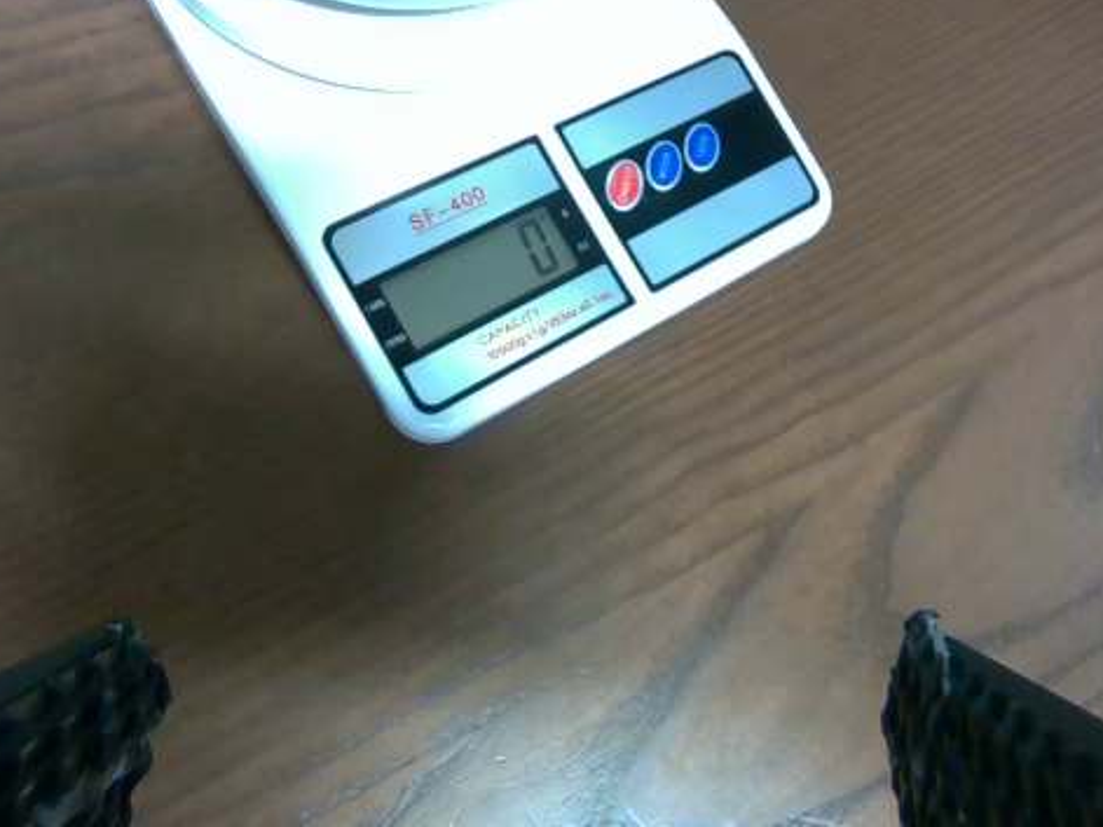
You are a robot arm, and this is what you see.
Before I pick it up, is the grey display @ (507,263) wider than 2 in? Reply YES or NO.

NO

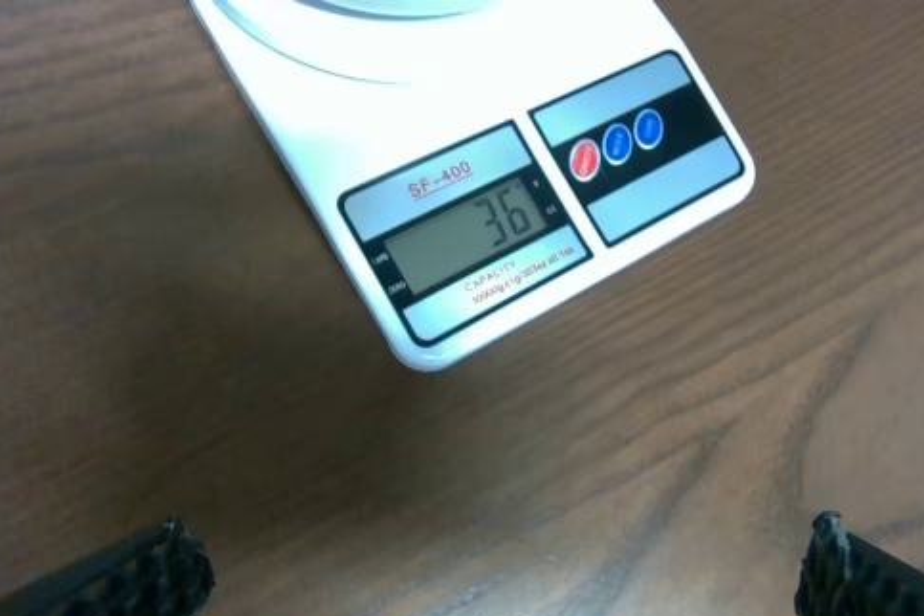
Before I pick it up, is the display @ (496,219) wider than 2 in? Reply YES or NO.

NO

